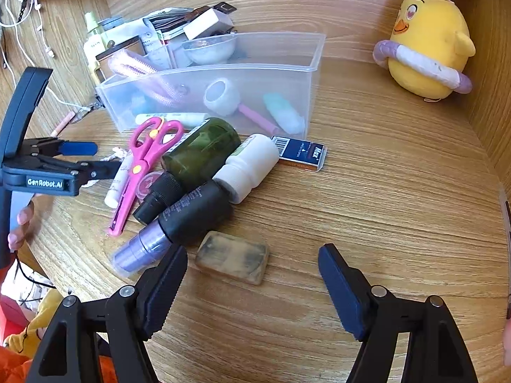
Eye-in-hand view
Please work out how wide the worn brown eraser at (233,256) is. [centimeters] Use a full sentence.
A gripper closing on the worn brown eraser at (233,256) needs an opening of about 2.4 cm.

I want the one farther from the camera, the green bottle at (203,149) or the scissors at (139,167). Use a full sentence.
Between the green bottle at (203,149) and the scissors at (139,167), the one lying at greater depth is the scissors.

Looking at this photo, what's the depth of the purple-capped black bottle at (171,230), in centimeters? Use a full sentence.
The depth of the purple-capped black bottle at (171,230) is 12.2 cm.

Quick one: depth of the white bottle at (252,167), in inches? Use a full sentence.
The white bottle at (252,167) is at a depth of 5.7 in.

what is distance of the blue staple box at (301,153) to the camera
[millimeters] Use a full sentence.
Seen from the camera, the blue staple box at (301,153) lies at a depth of 171 mm.

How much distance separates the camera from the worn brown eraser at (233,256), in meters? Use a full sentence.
The depth of the worn brown eraser at (233,256) is 0.120 m.

